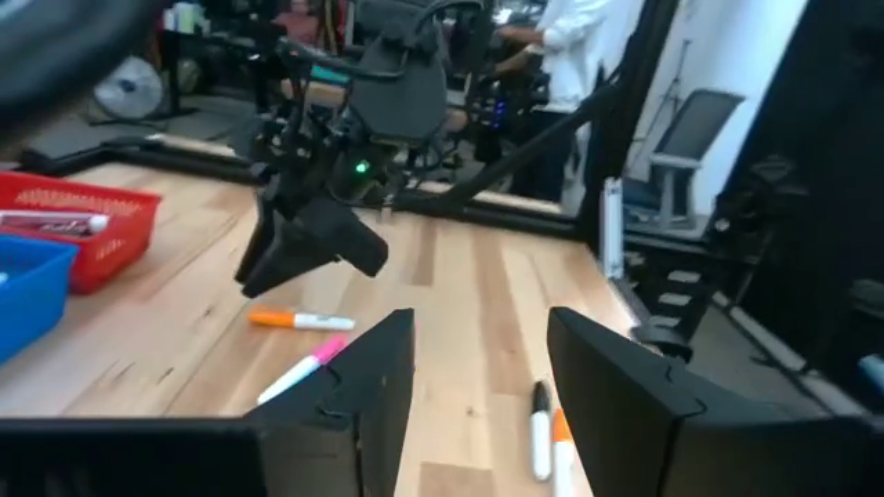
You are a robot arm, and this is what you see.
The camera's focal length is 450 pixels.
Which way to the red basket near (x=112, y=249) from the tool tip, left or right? left
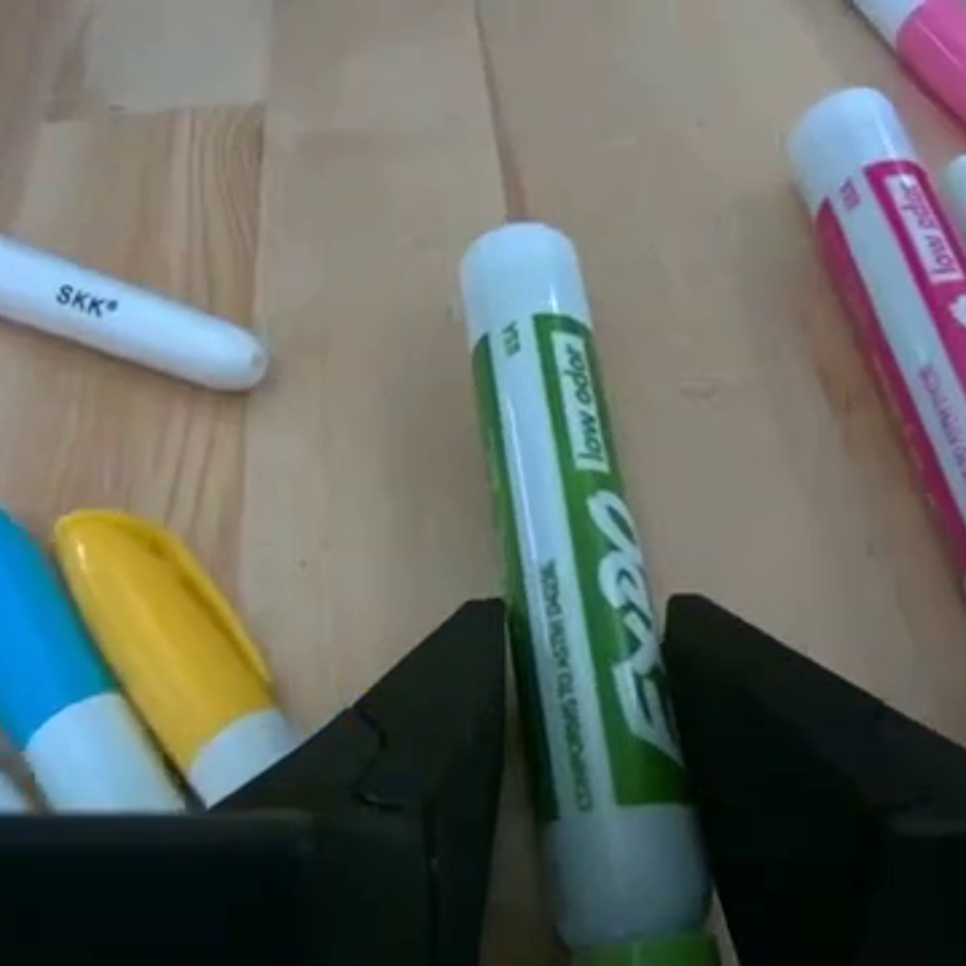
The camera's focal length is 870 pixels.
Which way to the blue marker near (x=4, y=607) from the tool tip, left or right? left
